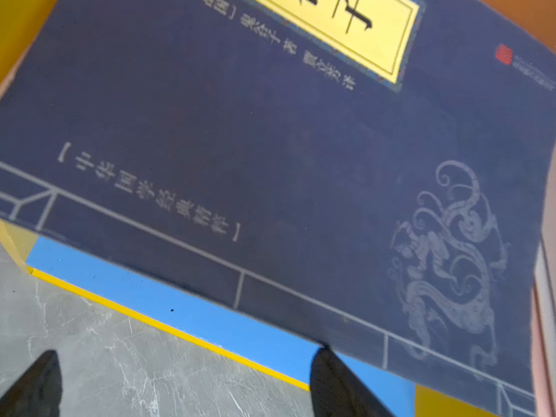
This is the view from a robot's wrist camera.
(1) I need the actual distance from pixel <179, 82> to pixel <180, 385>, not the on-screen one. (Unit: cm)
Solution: approx. 46.9 cm
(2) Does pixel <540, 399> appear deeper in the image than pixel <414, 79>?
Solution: yes
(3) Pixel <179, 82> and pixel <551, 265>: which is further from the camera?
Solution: pixel <551, 265>
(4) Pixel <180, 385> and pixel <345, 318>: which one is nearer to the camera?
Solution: pixel <345, 318>
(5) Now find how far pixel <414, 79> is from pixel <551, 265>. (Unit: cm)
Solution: approx. 10.0 cm
